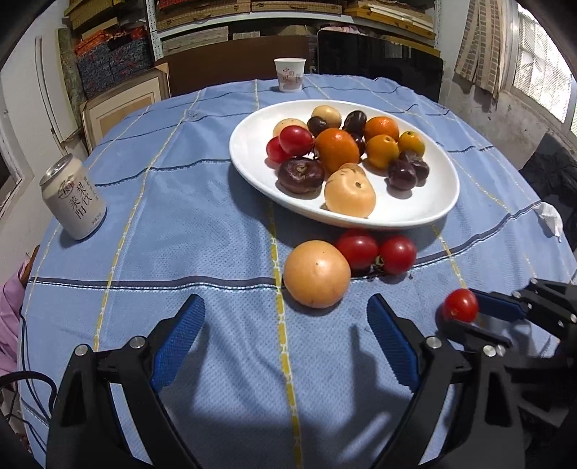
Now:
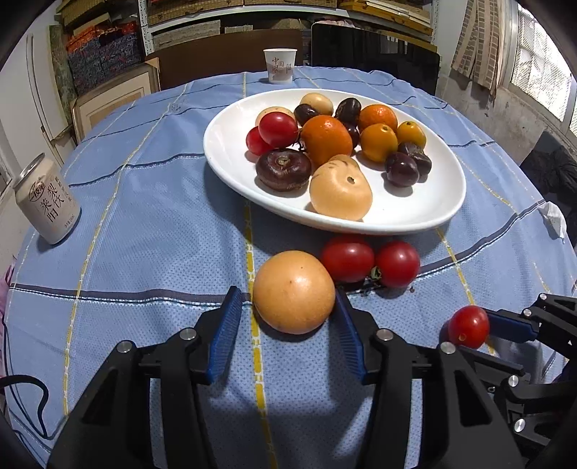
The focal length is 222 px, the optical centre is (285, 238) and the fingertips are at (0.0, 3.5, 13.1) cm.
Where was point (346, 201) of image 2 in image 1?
[354, 202]
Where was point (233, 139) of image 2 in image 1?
[253, 146]
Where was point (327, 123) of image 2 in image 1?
[338, 135]
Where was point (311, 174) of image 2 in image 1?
[325, 179]
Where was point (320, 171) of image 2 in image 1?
[333, 177]
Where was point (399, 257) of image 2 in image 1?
[398, 249]
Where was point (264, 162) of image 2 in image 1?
[285, 169]
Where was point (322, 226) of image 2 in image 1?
[335, 222]
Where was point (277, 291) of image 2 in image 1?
[305, 272]
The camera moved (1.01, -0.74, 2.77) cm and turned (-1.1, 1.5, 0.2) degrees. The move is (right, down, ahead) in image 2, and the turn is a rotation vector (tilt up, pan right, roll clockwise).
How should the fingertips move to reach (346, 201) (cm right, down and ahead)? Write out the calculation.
Match in image 1: (354, 202)
Lens distortion: small
With the camera's turn undone = (354, 202) rotated by (1.1, -1.5, -0.2) degrees = (348, 198)
Disparity in y = 198 - 201 = -3 px, too small to triangulate
Depth ~ 12.5 cm
Right of the camera = (x - centre x) * depth / focal length = (346 - 285) * 12.5 / 222 = 3.4 cm
Down from the camera = (y - centre y) * depth / focal length = (201 - 238) * 12.5 / 222 = -2.1 cm
From the fingertips = (right, down, depth) - fingertips = (3.4, -2.1, 12.5) - (0.0, 3.5, 13.1) = (3.4, -5.6, -0.6) cm
Between the fingers? no
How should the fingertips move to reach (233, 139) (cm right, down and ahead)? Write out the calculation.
Match in image 1: (253, 146)
Lens distortion: too large to triangulate
Depth ~ 19.9 cm
Right of the camera ~ -5.1 cm
Down from the camera ~ -9.7 cm
From the fingertips = (right, down, depth) - fingertips = (-5.1, -9.7, 19.9) - (0.0, 3.5, 13.1) = (-5.1, -13.2, 6.8) cm
Between the fingers? no
